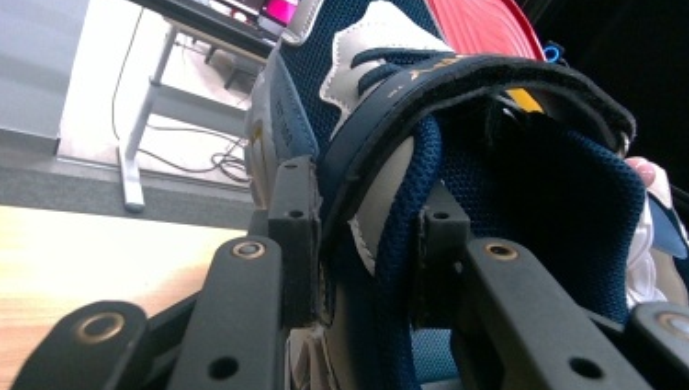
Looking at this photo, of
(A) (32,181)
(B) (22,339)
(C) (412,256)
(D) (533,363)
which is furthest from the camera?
(A) (32,181)

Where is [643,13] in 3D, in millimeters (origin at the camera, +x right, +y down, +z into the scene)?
(1008, -610, 1384)

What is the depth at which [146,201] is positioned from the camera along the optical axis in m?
1.570

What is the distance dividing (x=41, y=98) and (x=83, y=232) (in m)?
1.291

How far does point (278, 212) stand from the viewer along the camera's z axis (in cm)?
8.3

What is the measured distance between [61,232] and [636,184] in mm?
495

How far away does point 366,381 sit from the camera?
86 mm

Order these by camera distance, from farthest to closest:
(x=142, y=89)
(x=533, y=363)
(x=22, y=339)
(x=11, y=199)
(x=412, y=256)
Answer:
(x=142, y=89), (x=11, y=199), (x=22, y=339), (x=412, y=256), (x=533, y=363)

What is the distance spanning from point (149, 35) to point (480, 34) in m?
1.639

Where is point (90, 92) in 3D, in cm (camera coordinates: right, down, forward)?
(-118.4, -47.6, 178.9)

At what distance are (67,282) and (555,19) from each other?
66.56 inches

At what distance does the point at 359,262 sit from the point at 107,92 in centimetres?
208.1

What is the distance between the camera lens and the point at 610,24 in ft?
4.676

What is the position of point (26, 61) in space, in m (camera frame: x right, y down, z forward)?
(-1.075, -0.451, 1.283)

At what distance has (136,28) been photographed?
5.393 feet

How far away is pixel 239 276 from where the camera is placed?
0.067 metres

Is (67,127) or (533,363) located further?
(67,127)

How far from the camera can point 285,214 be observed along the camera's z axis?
82 millimetres

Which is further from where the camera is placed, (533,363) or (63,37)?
(63,37)

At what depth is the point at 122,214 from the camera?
1.432 meters

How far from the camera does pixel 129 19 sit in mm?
1650

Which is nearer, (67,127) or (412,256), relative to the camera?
(412,256)

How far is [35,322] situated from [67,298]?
36 mm
